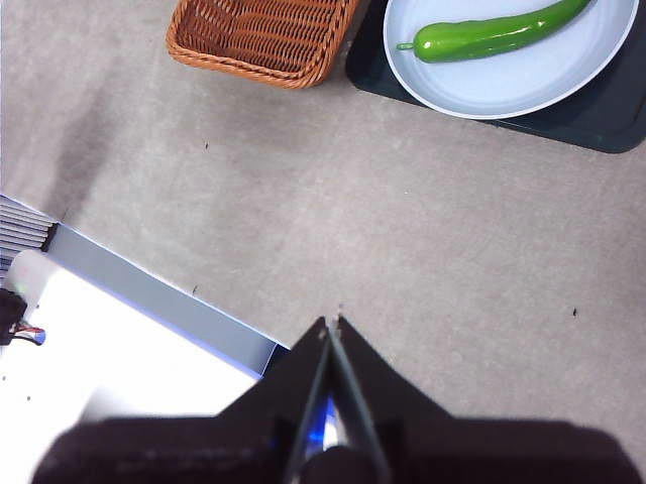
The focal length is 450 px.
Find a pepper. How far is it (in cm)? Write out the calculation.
Position in the image: (471, 39)
Opposite edges: (492, 20), (498, 52)
Apparent size = √((498 − 492)² + (52 − 20)²) = 33 px
True size ≈ 2.6 cm
Depth = focal length × true size / apparent size = 450 × 2.6 / 33 = 35.5 cm
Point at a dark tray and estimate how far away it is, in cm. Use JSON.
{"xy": [602, 118], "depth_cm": 35.7}
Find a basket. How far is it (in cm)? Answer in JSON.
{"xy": [277, 42], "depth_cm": 47.8}
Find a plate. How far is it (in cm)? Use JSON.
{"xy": [517, 83], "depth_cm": 38.2}
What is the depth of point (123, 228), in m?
0.515
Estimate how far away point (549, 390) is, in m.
0.337
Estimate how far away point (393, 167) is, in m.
0.415
